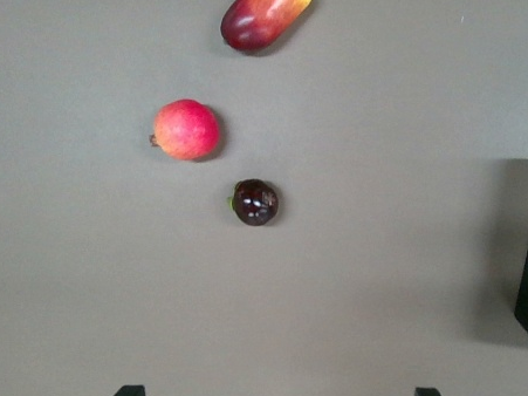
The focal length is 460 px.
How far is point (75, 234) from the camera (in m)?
0.646
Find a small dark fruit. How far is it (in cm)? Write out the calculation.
Position in the image: (253, 202)
Opposite edges: (237, 184), (271, 218)
Size in pixels = √((271 − 237)² + (218 − 184)²) = 48 px
True size ≈ 6.1 cm
Depth = focal length × true size / size in pixels = 460 × 6.1 / 48 = 58.5 cm
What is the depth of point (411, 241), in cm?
61.6
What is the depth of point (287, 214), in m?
0.622
